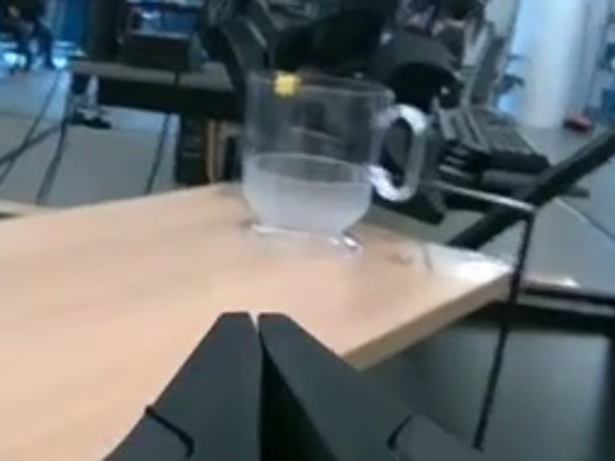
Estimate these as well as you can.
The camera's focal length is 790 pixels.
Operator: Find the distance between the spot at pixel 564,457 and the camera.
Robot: The depth is 54.4 centimeters.
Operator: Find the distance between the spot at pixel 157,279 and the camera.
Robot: The depth is 34.0 centimeters.
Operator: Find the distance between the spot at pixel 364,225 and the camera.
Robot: The depth is 46.9 centimeters.
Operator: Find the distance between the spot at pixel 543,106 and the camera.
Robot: The depth is 461.0 centimeters.
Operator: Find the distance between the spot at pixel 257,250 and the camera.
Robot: The depth is 40.0 centimeters.
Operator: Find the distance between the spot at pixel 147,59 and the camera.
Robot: The depth is 122.7 centimeters.
